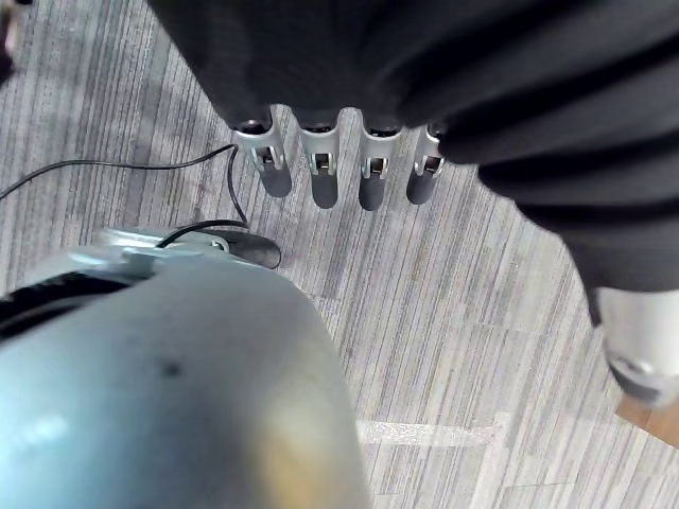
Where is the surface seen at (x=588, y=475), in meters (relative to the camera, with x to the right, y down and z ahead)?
(0.898, 0.753, 1.232)

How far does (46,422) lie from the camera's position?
9.5 cm

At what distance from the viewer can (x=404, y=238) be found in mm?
731

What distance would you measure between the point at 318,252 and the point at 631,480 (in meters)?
1.63

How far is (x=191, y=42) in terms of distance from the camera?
70mm

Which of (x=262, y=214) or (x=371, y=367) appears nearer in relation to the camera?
(x=262, y=214)

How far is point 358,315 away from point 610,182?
0.69 metres

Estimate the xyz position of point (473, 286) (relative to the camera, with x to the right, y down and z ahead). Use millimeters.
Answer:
(315, 33, 824)

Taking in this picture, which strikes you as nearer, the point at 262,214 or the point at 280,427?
the point at 280,427

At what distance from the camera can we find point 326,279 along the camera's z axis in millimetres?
698

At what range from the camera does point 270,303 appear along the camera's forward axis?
7.11 inches

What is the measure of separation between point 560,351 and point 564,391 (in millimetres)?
162

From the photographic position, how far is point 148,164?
573 mm

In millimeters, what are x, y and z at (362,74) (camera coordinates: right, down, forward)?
(3, -42, 71)

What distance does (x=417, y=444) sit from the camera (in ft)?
2.92

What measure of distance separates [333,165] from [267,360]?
9.5 centimetres

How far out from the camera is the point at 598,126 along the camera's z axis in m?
0.05

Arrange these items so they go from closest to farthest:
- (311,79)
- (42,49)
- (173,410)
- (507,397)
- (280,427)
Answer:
(311,79), (173,410), (280,427), (42,49), (507,397)

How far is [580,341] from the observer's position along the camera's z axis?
1.03m

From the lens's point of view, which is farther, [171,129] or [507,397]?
[507,397]

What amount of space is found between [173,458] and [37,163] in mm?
669

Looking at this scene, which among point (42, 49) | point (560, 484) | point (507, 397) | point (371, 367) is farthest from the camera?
point (560, 484)

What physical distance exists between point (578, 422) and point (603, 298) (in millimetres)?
1371
